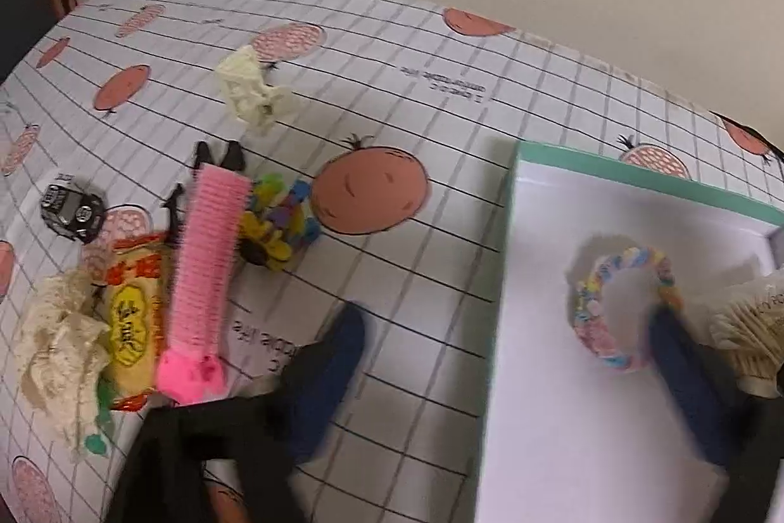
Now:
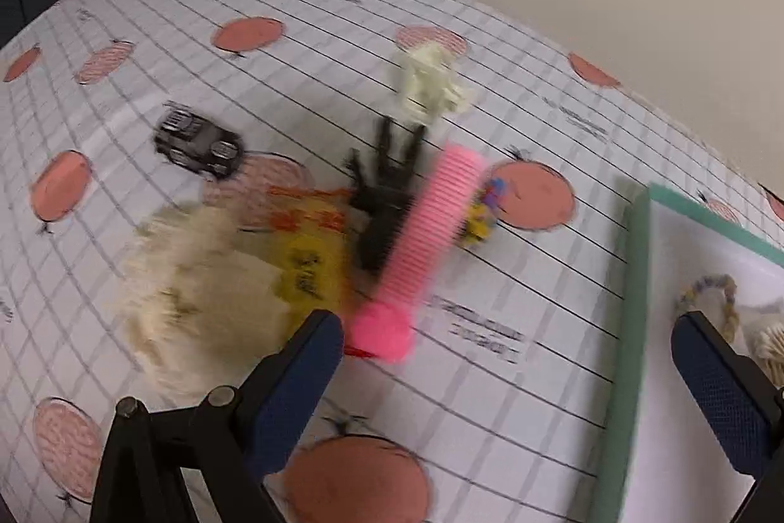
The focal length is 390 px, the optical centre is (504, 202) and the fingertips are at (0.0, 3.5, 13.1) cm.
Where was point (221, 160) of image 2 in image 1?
[83, 225]
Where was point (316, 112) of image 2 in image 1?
[163, 152]
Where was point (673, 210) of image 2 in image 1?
[564, 170]
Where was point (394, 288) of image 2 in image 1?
[176, 332]
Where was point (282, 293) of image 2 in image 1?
[109, 347]
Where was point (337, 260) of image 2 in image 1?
[150, 307]
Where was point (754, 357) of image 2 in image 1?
[715, 348]
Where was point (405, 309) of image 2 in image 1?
[187, 354]
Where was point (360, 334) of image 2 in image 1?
[161, 384]
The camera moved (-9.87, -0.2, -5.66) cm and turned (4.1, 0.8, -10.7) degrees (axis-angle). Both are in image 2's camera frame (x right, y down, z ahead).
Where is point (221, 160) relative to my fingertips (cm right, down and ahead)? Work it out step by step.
In image 1: (83, 225)
Lens distortion: too large to triangulate
Estimated depth ≈ 18.6 cm
Right of the camera ≈ -16.8 cm
Down from the camera ≈ -2.5 cm
Offset = (right, down, depth) − fingertips = (-16.8, -2.5, 18.6) − (0.0, 3.5, 13.1) = (-16.8, -6.0, 5.5) cm
Would the fingertips close on that exact spot? no
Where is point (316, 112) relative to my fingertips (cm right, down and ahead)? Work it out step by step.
In image 1: (163, 152)
Lens distortion: too large to triangulate
Estimated depth ≈ 25.0 cm
Right of the camera ≈ -13.4 cm
Down from the camera ≈ -6.4 cm
Offset = (right, down, depth) − fingertips = (-13.4, -6.4, 25.0) − (0.0, 3.5, 13.1) = (-13.4, -9.9, 11.9) cm
Would the fingertips close on that exact spot? no
